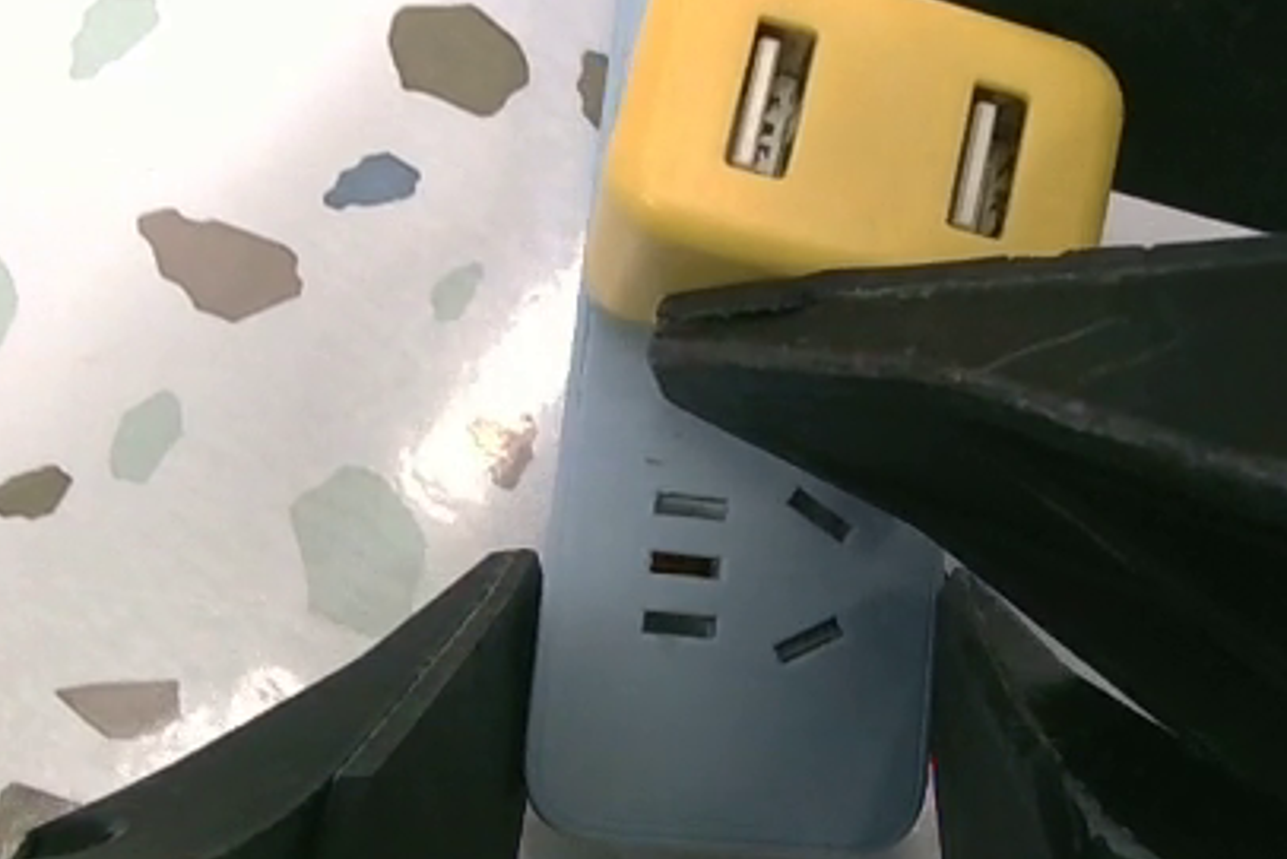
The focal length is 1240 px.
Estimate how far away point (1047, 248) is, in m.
0.11
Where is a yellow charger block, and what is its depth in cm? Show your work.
Pixel: (819, 118)
Endpoints: (619, 114), (1099, 234)
Apparent size = sqrt((1099 - 619)^2 + (234 - 114)^2) = 495 px
True size: about 4.5 cm
Distance from the camera = focal length * true size / apparent size = 1240 * 4.5 / 495 = 11.3 cm
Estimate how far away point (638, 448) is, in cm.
13.8
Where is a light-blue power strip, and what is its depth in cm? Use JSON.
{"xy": [733, 610], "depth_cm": 13.5}
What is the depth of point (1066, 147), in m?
0.11
